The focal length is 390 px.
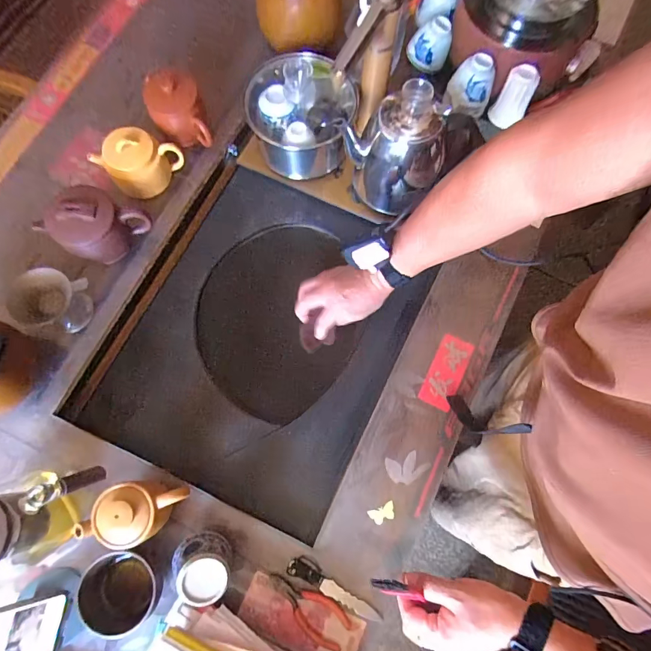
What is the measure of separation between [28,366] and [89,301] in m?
0.118

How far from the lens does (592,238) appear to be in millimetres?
575

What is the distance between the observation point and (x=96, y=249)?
0.549 metres

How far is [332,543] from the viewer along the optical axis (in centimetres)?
47.9

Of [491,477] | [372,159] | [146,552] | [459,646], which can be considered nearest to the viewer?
[459,646]

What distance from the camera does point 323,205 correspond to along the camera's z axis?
0.663 metres

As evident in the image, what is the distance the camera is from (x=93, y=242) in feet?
1.780

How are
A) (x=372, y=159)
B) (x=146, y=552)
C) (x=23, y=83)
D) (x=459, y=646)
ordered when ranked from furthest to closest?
(x=23, y=83) → (x=372, y=159) → (x=146, y=552) → (x=459, y=646)

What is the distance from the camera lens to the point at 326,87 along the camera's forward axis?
0.610m

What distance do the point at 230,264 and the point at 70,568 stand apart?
47.3 centimetres

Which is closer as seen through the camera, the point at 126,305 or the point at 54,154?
the point at 126,305

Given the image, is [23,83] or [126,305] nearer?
[126,305]

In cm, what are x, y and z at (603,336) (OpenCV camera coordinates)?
(18.8, 0.9, 26.3)

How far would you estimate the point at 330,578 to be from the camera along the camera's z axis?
0.466 metres

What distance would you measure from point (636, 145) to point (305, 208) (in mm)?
474

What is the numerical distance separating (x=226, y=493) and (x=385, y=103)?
0.560 metres

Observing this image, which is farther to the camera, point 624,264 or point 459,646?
point 459,646

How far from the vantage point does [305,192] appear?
66.9cm

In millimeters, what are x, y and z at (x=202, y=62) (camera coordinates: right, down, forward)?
(-264, -554, 902)

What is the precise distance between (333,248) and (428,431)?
330mm

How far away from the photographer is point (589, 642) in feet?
1.069

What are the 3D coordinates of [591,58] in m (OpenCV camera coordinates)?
(0.432, -0.428, 0.679)

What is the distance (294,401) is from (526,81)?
557mm
